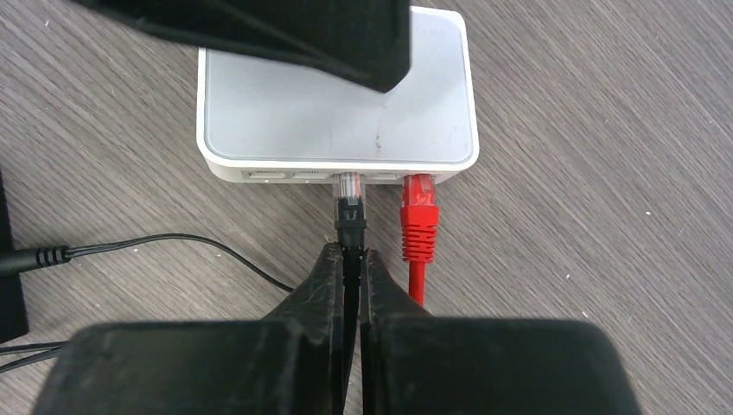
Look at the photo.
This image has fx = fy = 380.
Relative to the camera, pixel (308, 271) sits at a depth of 164 mm.
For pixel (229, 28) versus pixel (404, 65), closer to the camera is pixel (229, 28).
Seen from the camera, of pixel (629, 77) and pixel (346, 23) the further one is pixel (629, 77).
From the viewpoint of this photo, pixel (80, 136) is 149 mm away.
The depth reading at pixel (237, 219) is 159 mm.
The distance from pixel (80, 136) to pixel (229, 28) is 113 mm.
